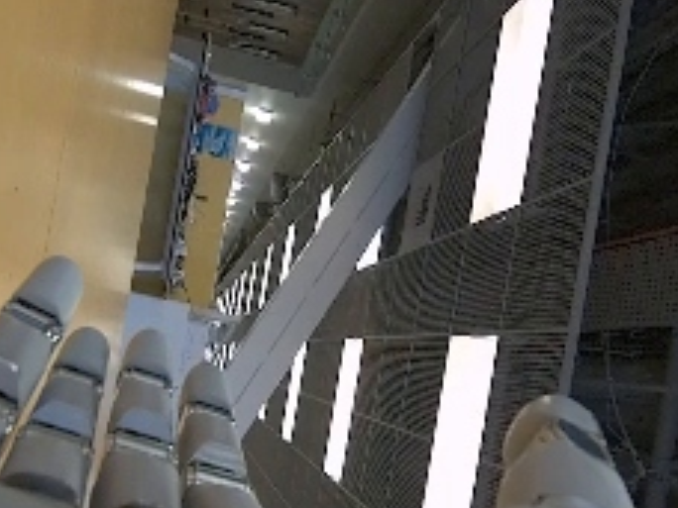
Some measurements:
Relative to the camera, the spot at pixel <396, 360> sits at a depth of 5.38 m.
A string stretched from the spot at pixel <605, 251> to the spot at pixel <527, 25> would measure 1.77 m.
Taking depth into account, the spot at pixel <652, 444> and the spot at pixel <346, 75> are 6.17 m apart.
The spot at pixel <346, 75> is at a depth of 8.82 m.
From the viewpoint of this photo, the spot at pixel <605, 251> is 3.40 m away.
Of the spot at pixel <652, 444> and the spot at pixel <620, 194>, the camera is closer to the spot at pixel <652, 444>.
